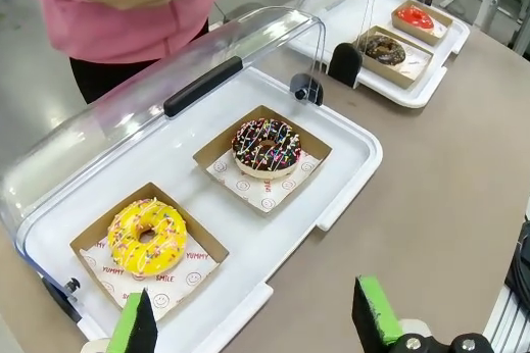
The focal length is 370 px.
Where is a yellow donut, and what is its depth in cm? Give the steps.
Location: (151, 258)
Opposite edges: (120, 265), (175, 210)
Apparent span = √((175 - 120)² + (265 - 210)²) = 78 px
True span ≈ 9.1 cm
Distance = focal length × true span / apparent span = 370 × 9.1 / 78 = 43.2 cm
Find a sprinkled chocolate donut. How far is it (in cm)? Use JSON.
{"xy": [384, 49], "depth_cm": 65.7}
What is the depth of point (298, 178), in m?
0.501
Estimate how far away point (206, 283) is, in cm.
41.1
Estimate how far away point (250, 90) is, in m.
0.602
